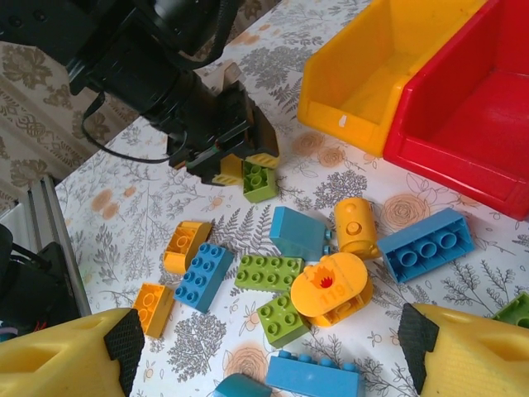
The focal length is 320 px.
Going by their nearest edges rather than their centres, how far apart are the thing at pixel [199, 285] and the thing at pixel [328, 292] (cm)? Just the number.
8.8
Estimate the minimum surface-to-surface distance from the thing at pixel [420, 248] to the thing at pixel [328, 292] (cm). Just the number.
1.5
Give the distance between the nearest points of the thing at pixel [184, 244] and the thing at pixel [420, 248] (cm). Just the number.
18.4
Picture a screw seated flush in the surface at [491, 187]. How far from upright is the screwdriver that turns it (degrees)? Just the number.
47
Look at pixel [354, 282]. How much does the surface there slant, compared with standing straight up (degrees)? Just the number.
90
